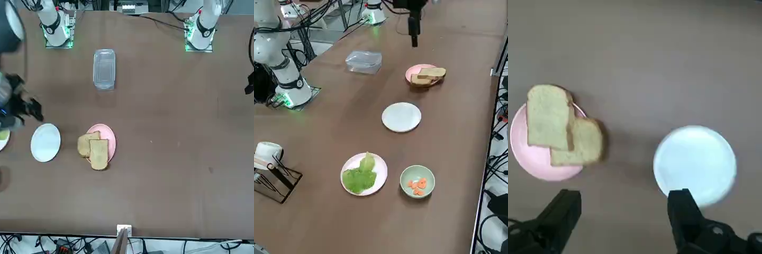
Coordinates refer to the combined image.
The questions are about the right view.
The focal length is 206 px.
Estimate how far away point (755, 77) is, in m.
0.46
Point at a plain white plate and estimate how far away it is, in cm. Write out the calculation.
Pixel: (694, 164)
Opposite edges: (655, 151), (735, 178)
Size in pixels = sqrt((735 - 655)^2 + (178 - 151)^2) = 84 px
Real size: about 19.3 cm
Distance from the camera = focal length * real size / size in pixels = 206 * 19.3 / 84 = 47.3 cm
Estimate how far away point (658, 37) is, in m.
0.47
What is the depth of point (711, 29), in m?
0.46
